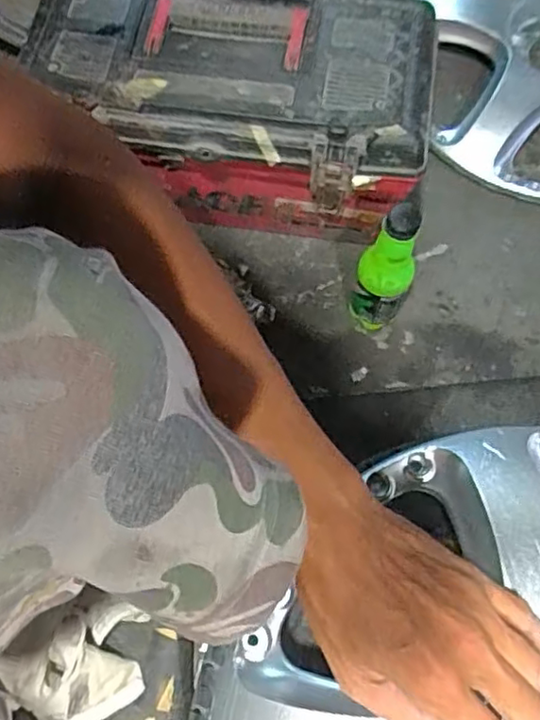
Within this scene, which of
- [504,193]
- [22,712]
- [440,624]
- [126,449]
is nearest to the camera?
[126,449]

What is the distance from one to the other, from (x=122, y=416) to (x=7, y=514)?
3.7 centimetres

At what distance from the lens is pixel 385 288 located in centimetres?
65.5

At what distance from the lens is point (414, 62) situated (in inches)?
23.59

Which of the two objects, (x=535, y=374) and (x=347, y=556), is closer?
(x=347, y=556)

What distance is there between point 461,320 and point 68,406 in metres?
0.640

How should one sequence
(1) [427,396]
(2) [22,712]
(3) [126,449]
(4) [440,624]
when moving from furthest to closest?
(1) [427,396] > (2) [22,712] > (4) [440,624] > (3) [126,449]

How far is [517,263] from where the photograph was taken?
749 mm

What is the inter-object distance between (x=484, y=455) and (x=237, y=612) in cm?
28.9

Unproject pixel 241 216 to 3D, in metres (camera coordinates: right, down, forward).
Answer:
(-0.035, -0.173, 0.746)

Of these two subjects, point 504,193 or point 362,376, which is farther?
point 504,193

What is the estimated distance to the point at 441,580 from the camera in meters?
0.321

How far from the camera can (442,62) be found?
873mm

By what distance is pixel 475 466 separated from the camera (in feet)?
1.422

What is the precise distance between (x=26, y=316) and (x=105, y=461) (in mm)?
43

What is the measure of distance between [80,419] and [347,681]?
239mm

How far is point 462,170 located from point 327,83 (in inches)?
10.67

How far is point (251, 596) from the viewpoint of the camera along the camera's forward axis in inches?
7.73

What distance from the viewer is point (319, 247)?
0.763 metres

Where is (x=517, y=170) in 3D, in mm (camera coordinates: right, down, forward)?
(308, -236, 780)

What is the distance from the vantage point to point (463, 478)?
443 mm

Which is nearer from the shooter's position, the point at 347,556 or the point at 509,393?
the point at 347,556

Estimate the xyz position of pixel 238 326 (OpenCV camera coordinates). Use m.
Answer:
(-0.016, -0.017, 0.322)
